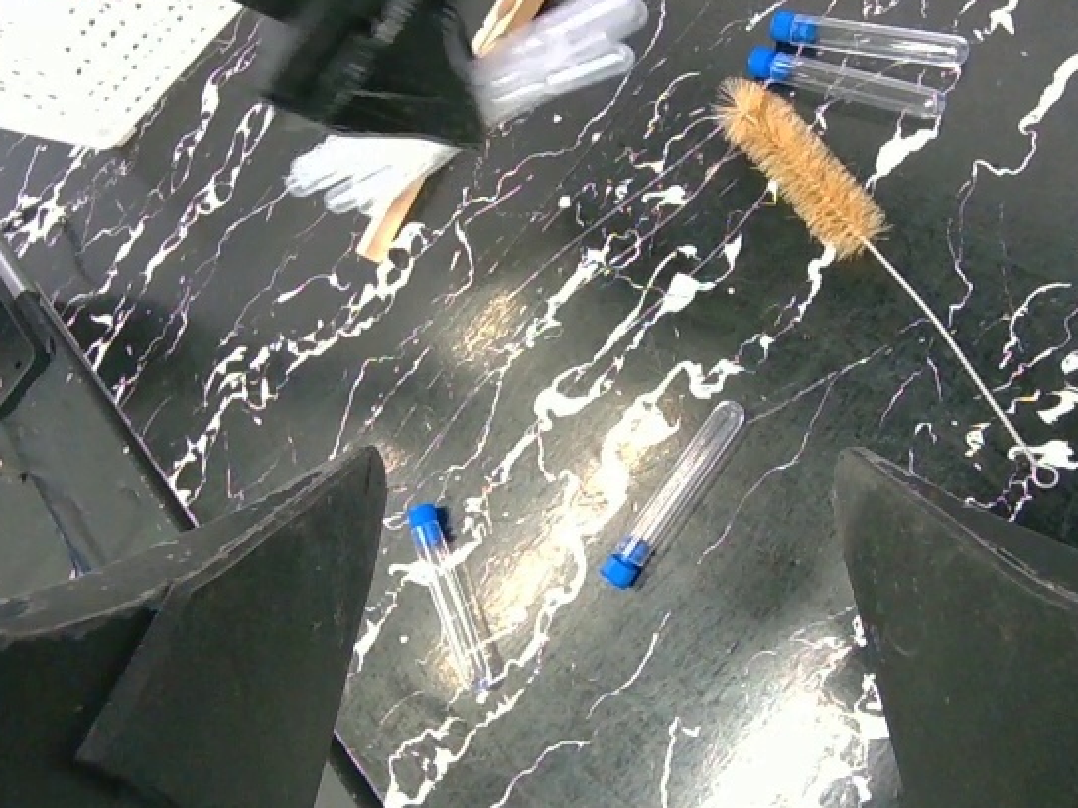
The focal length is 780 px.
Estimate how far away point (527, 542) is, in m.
0.341
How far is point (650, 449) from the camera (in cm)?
33.2
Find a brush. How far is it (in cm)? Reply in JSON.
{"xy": [759, 122], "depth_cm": 33.0}
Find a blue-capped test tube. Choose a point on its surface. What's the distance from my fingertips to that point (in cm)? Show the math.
Where the fingertips would meet: at (606, 465), depth ≈ 14.9 cm
Blue-capped test tube: at (455, 608), depth ≈ 34.4 cm
Forward = object depth − fingertip depth = 34.4 − 14.9 = 19.5 cm
Right of the fingertips ≈ -6.9 cm
Down from the fingertips ≈ 8.9 cm
Straight-line distance = √(forward² + right² + down²) = √(19.5² + (-6.9)² + 8.9²) = 22.5 cm
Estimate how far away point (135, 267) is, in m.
0.493
